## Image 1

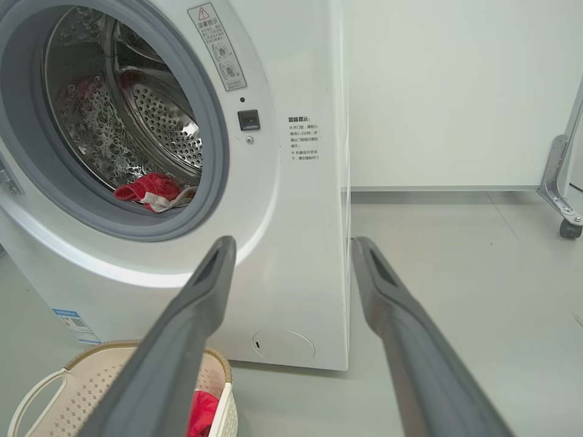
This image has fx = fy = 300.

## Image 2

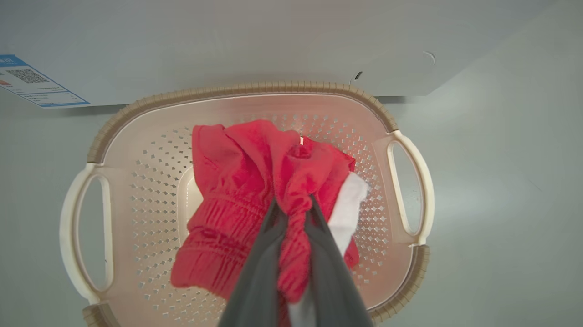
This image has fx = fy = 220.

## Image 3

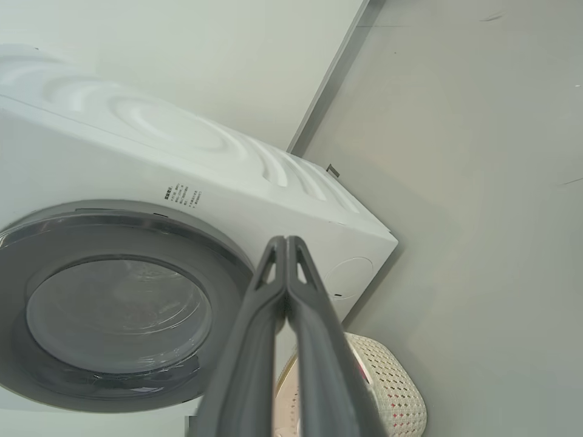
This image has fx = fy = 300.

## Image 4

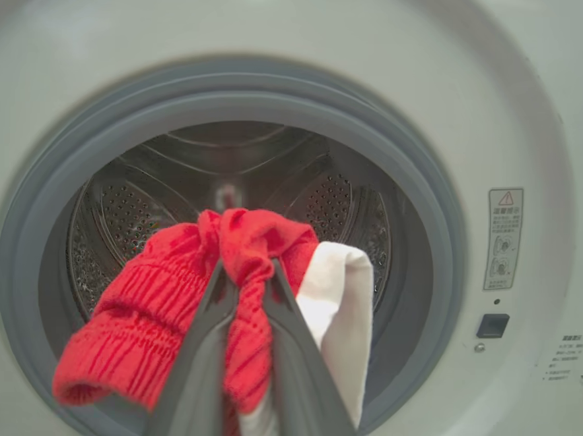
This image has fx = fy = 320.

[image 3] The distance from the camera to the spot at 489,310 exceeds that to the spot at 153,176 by 6 centimeters.
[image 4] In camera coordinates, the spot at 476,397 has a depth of 26 centimeters.
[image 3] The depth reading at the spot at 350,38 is 95 centimeters.
